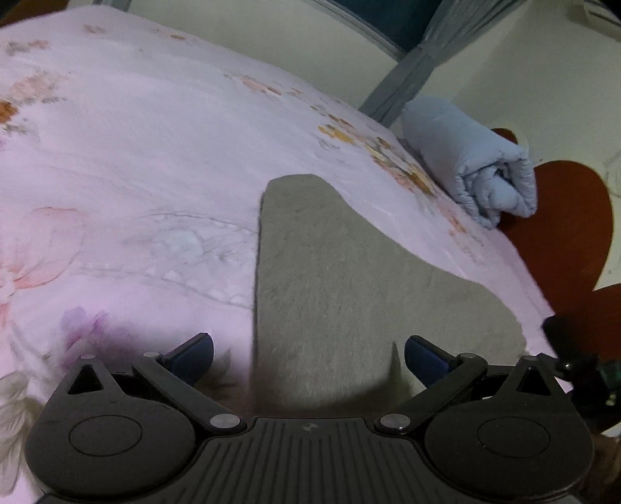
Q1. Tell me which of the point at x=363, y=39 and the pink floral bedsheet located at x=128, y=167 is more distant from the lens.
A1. the point at x=363, y=39

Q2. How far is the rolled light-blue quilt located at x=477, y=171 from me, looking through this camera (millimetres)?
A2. about 845 millimetres

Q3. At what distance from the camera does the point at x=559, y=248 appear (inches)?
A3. about 34.7 inches

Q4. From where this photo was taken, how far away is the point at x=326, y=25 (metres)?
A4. about 1.190 metres

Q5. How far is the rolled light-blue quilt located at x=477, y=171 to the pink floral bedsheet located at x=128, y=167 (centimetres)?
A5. about 101.2 centimetres

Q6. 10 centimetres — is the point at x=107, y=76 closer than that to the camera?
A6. no

